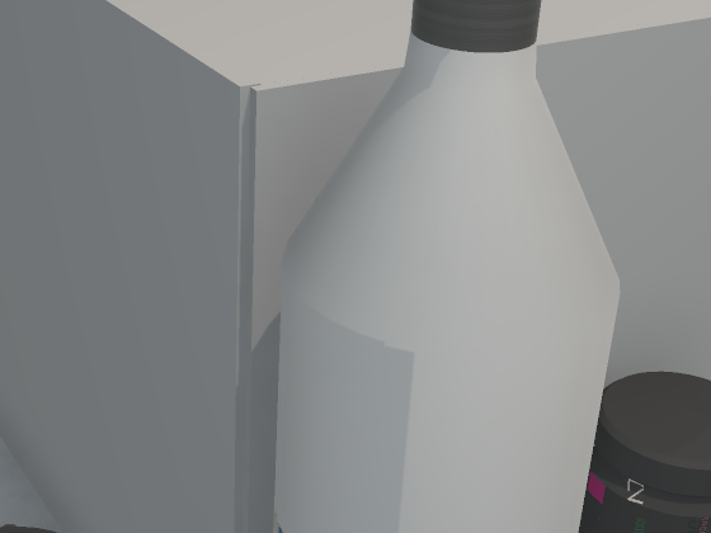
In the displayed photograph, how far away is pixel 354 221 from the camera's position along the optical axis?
305mm

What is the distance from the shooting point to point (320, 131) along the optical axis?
1.168ft

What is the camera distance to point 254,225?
357 mm

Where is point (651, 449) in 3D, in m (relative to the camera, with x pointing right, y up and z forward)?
(0.101, -0.062, 0.433)

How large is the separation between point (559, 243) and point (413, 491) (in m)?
0.071

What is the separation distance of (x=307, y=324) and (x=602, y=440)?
17.6 centimetres

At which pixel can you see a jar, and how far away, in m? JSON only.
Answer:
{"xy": [672, 482], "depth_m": 0.432}

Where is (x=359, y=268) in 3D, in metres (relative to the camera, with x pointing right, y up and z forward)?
(0.001, 0.000, 0.302)

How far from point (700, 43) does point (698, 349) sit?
13.3cm

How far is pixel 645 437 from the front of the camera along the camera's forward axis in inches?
17.32

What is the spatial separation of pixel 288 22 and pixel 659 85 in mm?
127

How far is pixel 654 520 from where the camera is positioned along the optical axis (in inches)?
17.25

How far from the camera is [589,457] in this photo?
1.119 feet

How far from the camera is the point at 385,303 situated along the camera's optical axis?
0.297 meters

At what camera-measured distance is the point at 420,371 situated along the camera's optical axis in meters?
0.297
